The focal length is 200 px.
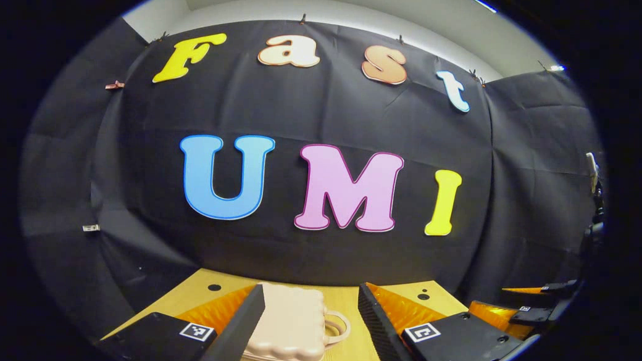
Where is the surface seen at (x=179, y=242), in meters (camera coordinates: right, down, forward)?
(-0.580, 0.278, 0.619)

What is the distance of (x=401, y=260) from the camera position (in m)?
0.728

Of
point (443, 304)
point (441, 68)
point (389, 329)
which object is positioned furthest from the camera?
point (441, 68)

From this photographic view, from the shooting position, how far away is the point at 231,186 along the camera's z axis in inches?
24.44

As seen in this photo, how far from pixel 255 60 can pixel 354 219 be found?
2.705ft

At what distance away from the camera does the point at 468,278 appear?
746 mm

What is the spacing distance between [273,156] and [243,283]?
617 millimetres

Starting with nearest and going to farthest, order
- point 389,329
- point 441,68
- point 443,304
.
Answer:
1. point 389,329
2. point 443,304
3. point 441,68

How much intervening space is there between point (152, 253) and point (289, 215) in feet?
2.117

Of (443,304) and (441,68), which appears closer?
(443,304)

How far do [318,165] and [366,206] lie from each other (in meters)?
0.238

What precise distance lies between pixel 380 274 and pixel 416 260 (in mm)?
178

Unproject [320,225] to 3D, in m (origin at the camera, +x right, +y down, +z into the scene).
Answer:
(0.000, 0.176, 0.664)

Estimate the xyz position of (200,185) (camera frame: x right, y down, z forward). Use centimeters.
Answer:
(-42.3, 1.2, 60.2)

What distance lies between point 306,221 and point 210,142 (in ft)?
1.530

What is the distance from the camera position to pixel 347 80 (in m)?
0.692

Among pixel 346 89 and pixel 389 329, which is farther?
pixel 346 89

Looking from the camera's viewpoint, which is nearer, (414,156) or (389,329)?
(389,329)

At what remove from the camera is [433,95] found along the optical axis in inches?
29.73

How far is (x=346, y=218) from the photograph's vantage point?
2.214 feet

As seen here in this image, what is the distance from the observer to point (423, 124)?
73.5 cm

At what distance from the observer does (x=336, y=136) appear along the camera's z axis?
0.678m

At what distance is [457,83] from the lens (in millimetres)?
795
